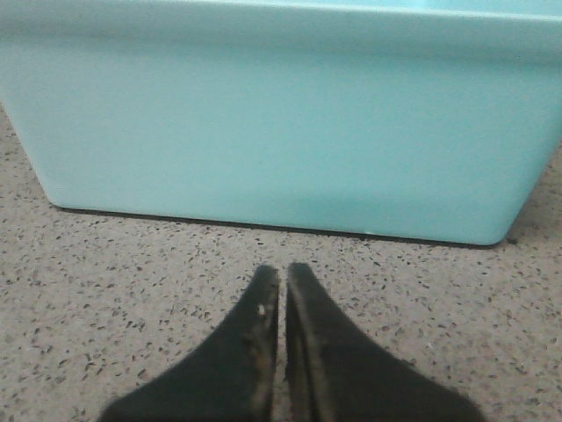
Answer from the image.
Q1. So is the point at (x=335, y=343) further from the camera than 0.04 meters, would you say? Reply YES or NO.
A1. YES

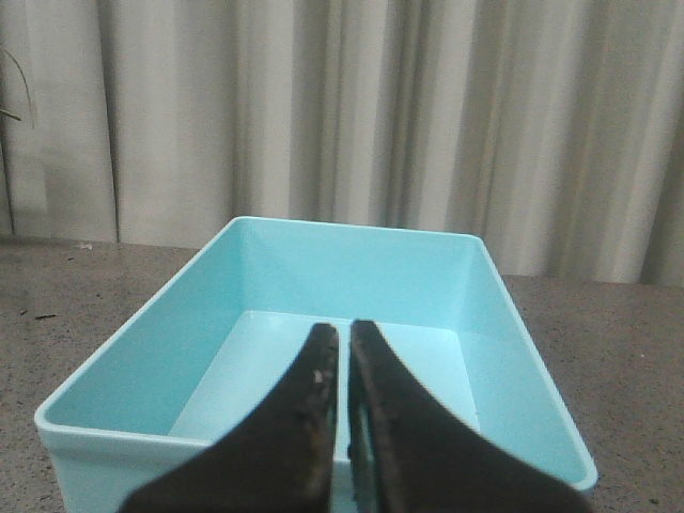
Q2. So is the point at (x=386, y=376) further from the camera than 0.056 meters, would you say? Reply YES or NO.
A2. YES

